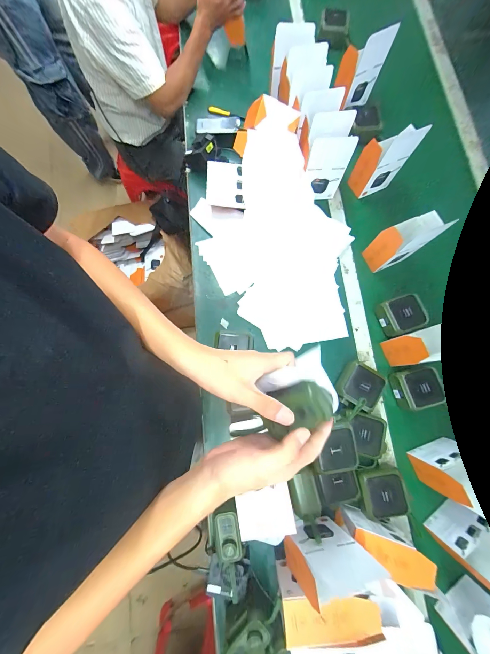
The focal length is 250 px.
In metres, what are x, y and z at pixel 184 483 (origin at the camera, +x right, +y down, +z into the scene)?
(-0.066, 0.171, 0.274)

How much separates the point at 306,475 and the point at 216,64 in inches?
51.05

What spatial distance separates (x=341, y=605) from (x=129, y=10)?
4.486ft

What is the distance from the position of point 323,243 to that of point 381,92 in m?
0.481

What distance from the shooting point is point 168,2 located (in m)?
0.863

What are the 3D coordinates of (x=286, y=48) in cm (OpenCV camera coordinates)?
(10.5, -70.0, 62.9)

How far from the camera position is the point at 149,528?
257mm

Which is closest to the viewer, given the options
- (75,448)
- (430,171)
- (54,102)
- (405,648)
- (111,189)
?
(75,448)

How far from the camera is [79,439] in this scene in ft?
0.768

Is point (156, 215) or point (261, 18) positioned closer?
point (261, 18)

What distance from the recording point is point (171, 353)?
0.302m

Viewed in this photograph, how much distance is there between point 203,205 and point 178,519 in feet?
2.342

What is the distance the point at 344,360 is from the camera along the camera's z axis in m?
0.608

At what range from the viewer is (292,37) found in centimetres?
60.3

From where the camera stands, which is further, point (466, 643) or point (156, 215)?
point (156, 215)

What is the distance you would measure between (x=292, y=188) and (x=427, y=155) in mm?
378

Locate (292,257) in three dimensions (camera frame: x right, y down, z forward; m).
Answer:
(0.127, -0.187, 0.674)

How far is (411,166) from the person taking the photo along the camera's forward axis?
0.684 m

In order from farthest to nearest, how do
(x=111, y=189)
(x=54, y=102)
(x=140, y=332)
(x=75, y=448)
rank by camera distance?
1. (x=111, y=189)
2. (x=54, y=102)
3. (x=140, y=332)
4. (x=75, y=448)

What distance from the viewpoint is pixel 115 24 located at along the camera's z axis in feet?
2.066

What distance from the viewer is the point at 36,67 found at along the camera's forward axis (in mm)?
976

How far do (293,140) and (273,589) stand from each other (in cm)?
95.9

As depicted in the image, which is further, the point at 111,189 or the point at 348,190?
the point at 111,189
